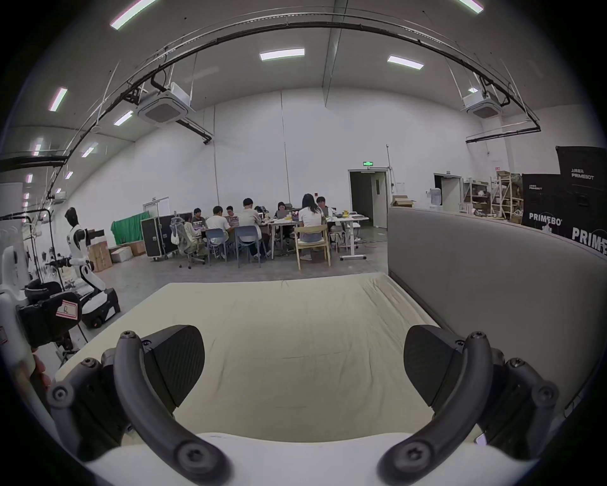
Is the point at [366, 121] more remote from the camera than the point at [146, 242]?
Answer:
Yes.
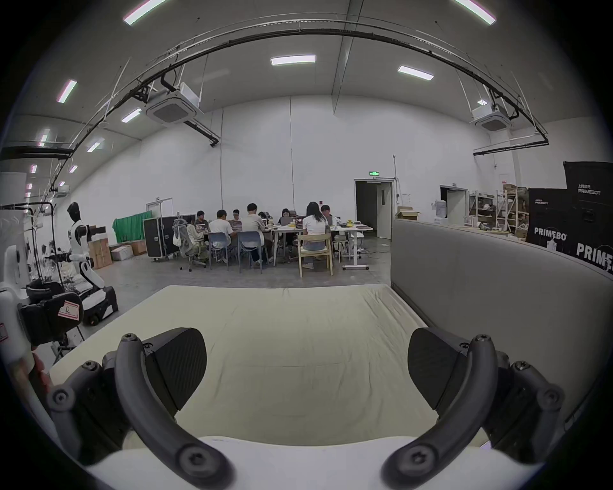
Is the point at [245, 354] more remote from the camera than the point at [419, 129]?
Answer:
No.
